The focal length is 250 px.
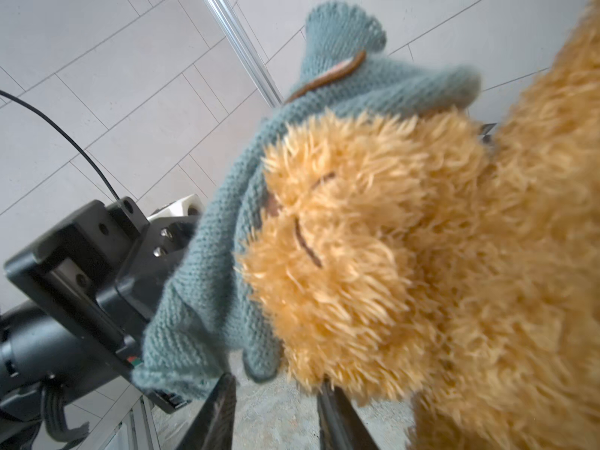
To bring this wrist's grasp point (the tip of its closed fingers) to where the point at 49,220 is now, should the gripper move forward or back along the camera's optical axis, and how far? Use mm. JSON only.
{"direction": "forward", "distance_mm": 351}

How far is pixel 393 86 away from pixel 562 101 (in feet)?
0.13

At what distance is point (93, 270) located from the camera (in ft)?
0.34

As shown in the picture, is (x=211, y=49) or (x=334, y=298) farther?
(x=211, y=49)

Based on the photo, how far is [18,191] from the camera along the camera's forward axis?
0.41 meters

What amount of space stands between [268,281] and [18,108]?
2.153 ft

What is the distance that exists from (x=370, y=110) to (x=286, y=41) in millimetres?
658

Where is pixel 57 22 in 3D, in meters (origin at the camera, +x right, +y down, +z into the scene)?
(-0.468, -0.366, 0.464)

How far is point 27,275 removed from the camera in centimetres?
7.9

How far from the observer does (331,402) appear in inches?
2.94

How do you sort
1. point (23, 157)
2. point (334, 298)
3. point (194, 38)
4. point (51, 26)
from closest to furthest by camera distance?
point (334, 298) → point (23, 157) → point (51, 26) → point (194, 38)

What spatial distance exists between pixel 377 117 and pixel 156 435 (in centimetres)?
59.6

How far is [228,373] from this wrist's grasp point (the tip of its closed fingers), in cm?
1.6

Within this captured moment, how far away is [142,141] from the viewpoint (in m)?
0.55

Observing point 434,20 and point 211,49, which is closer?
point 434,20

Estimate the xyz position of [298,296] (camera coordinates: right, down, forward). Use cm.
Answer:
(-0.1, 1.8, 6.5)

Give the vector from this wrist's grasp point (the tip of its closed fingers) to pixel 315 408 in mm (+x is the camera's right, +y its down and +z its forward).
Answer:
(31, 161, 219)

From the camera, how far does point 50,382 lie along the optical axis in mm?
99

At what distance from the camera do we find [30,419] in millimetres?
100

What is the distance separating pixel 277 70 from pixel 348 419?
2.447 feet

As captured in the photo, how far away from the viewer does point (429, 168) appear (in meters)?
0.07

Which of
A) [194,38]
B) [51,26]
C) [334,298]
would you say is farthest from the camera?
[194,38]

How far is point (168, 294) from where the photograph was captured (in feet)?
0.28

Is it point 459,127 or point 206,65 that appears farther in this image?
point 206,65

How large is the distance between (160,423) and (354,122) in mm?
600

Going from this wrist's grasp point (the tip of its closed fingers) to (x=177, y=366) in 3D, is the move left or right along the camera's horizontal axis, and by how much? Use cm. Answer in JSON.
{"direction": "left", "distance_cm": 3.1}

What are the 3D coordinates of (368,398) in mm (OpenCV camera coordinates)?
(20, 49, 76)
